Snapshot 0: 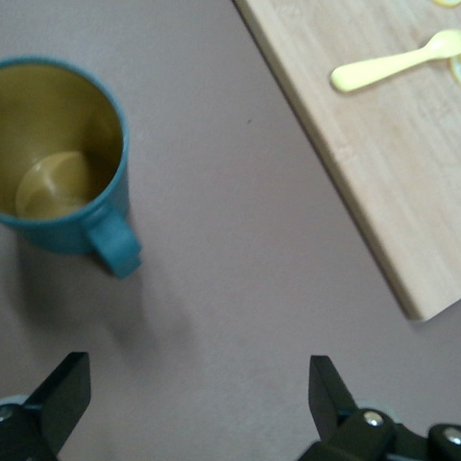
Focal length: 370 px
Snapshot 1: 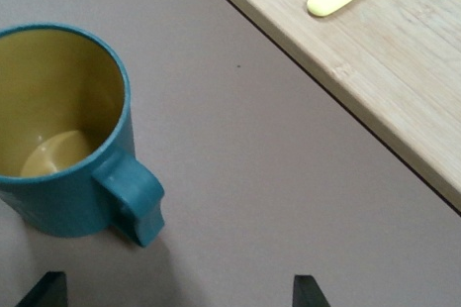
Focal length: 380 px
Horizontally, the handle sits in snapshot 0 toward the left.
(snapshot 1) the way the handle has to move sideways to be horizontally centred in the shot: right.
